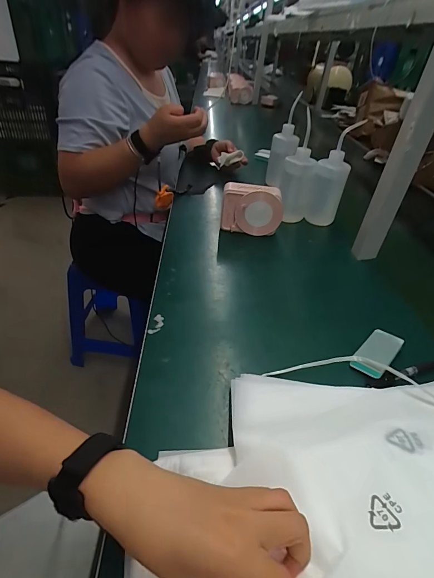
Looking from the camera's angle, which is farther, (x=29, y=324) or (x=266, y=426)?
(x=29, y=324)

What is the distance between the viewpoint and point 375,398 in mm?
387

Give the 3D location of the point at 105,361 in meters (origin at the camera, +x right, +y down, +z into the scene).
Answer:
(-0.422, 0.276, 1.251)

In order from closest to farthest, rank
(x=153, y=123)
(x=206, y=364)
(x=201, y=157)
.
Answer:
1. (x=206, y=364)
2. (x=153, y=123)
3. (x=201, y=157)

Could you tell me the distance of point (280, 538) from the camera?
0.742 feet

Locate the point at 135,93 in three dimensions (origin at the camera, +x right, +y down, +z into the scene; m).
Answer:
(-0.196, -0.473, 0.793)

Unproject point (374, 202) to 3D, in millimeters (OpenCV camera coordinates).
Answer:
(298, -164, 624)

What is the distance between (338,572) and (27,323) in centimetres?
169.6

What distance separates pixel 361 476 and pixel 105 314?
144.7cm

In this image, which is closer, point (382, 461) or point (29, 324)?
point (382, 461)

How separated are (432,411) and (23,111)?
2386mm

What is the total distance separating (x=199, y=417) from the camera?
1.242ft

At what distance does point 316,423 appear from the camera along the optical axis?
0.34 metres

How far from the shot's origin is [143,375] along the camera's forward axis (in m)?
0.42

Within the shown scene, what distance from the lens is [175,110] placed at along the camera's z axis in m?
0.69

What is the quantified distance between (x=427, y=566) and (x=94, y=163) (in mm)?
863

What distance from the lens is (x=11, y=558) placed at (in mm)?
359

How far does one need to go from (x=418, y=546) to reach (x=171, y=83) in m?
1.11

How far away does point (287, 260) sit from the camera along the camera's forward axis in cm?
67.1

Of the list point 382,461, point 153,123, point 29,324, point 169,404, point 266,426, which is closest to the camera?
point 382,461

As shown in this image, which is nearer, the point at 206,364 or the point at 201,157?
the point at 206,364

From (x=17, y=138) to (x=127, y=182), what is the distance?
1708mm

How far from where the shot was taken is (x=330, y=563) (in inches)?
9.33
